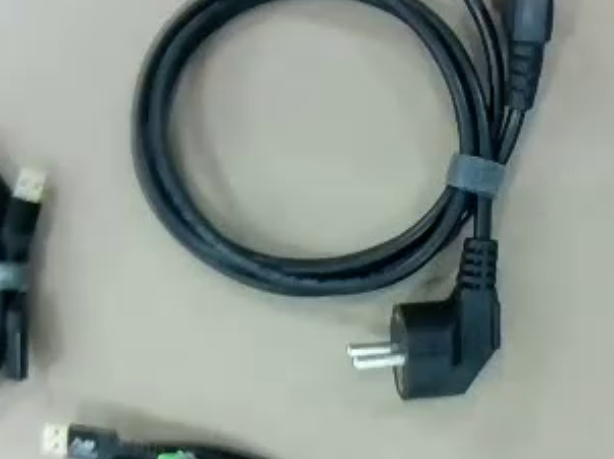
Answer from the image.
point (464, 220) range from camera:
28.1 cm.
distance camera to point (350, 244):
29.3 cm.
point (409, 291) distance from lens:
28.8 cm.
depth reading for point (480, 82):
28.5 cm.
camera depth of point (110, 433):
29.5 cm.
